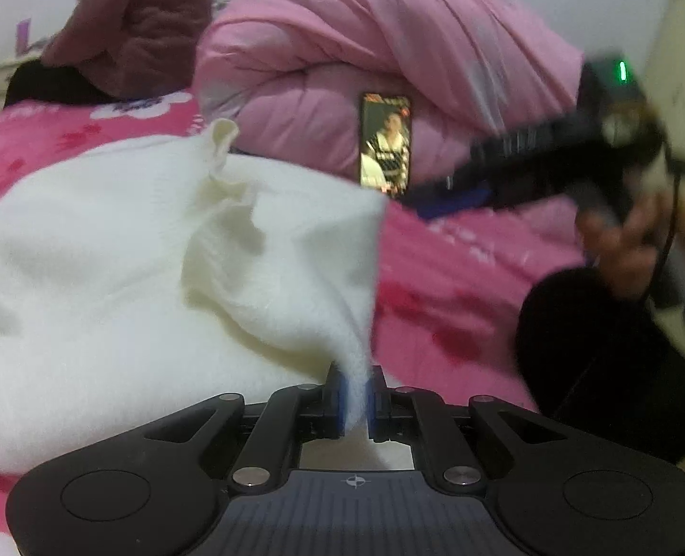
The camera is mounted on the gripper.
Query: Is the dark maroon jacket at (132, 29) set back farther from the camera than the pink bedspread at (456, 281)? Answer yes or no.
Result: yes
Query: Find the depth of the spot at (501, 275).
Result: 42.0 cm
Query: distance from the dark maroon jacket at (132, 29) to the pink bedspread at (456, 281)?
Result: 80.8 cm
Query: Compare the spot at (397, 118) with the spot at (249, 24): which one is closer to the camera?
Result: the spot at (249, 24)
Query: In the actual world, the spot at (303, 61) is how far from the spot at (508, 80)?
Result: 28.8 cm
